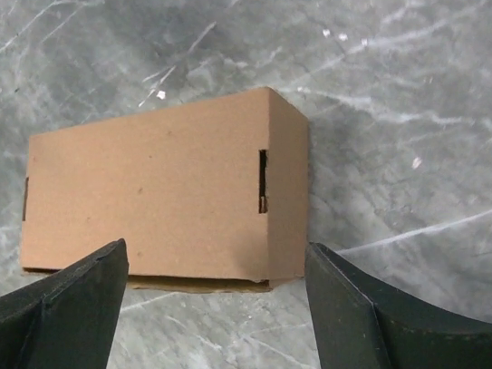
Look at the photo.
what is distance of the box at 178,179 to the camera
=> 20.6 cm
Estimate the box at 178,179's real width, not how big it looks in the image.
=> 9.9 cm
